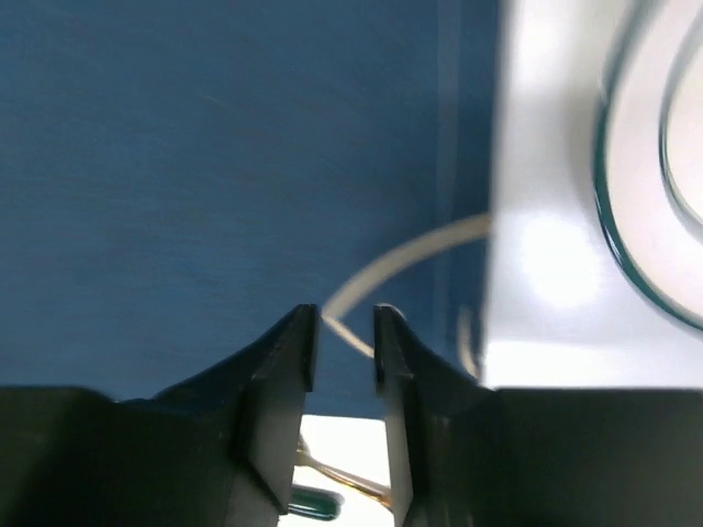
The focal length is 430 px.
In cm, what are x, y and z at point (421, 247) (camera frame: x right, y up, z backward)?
(2.5, 0.5, -18.3)

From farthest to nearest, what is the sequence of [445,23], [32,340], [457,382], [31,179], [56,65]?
1. [32,340]
2. [31,179]
3. [56,65]
4. [445,23]
5. [457,382]

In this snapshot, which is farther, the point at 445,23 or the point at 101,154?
the point at 101,154

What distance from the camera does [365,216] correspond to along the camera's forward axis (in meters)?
0.18

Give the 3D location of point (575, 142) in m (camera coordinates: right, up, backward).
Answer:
(0.078, 0.043, -0.155)

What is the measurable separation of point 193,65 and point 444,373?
5.74 inches

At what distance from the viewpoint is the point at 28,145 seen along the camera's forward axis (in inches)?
7.31

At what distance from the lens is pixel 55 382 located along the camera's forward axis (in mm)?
254

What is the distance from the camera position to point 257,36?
15.4cm

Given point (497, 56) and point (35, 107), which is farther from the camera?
point (35, 107)

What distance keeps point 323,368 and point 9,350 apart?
0.19 m

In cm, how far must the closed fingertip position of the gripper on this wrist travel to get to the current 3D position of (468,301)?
6.8

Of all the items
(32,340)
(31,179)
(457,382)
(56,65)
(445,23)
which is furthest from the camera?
(32,340)

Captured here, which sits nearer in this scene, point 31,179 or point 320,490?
point 31,179

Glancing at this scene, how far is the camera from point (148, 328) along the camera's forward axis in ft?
0.74

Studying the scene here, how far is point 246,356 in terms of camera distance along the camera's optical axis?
0.10m

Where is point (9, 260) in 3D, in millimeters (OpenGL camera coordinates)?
(-179, 0, -217)

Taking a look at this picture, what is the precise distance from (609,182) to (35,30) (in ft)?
0.74

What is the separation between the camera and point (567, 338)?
193 mm

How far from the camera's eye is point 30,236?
208 mm

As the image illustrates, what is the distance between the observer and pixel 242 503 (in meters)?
0.07

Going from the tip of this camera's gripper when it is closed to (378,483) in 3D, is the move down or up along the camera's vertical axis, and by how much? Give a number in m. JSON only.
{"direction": "down", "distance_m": 0.116}

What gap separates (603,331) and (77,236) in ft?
0.81

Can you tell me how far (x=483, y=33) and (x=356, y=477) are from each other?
241 mm

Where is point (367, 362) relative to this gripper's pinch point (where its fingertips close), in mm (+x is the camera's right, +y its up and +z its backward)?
(9, -32, -66)

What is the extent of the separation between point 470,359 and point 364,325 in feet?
0.18

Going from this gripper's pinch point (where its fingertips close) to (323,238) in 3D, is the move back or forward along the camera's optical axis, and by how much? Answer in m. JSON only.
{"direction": "forward", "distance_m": 0.038}
